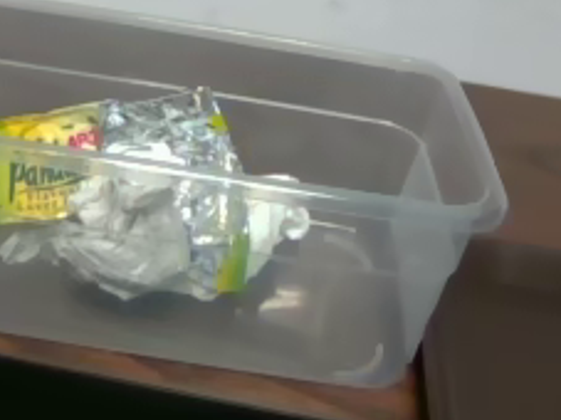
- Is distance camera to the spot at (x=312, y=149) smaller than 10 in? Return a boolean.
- false
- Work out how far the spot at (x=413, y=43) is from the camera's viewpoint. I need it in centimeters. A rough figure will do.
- 61 cm
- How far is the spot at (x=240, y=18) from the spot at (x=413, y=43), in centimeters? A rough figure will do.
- 13 cm
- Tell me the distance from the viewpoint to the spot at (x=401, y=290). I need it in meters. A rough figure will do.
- 0.31 m
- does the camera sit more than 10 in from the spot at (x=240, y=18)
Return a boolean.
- true
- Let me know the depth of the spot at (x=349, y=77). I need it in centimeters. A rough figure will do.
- 38 cm
